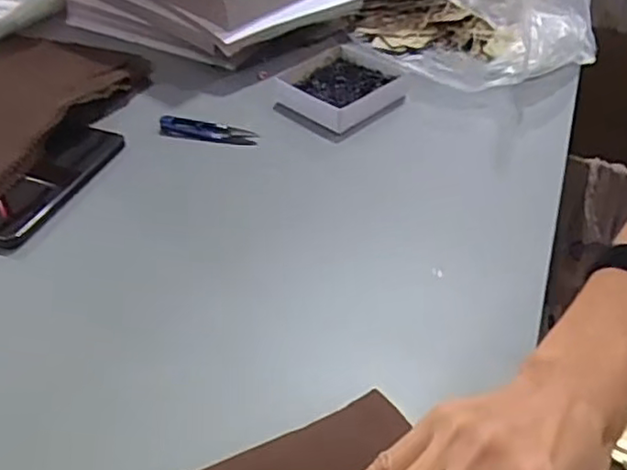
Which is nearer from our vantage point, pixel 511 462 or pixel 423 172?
pixel 511 462

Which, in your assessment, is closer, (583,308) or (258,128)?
(583,308)

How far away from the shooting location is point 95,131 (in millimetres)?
629

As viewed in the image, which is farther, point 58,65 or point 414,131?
point 58,65

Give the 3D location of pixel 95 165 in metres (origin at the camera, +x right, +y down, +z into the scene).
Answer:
(-0.204, -0.065, 0.599)

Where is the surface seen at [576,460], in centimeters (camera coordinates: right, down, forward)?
(11.7, 10.0, 28.4)

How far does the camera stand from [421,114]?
64.7cm

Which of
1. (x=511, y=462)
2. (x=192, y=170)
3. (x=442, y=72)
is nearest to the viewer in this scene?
(x=511, y=462)

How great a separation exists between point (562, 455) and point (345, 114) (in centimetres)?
41.1

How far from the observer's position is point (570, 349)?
0.349 meters

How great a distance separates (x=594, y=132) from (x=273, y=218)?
77.6 cm

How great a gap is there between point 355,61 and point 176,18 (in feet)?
0.691

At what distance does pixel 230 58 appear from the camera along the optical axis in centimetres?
70.1

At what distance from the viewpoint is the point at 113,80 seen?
695mm

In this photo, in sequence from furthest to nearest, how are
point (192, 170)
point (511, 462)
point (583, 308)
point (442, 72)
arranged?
point (442, 72)
point (192, 170)
point (583, 308)
point (511, 462)

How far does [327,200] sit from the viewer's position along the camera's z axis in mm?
626

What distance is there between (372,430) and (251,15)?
50.0 centimetres

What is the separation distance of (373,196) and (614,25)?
2.365 feet

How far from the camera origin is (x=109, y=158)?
0.611 meters

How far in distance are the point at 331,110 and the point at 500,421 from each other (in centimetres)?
39.0

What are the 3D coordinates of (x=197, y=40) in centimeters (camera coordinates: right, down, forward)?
(-13.0, -21.8, 71.7)

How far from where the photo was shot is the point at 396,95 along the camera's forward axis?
656 millimetres

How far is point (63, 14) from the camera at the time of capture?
0.818m
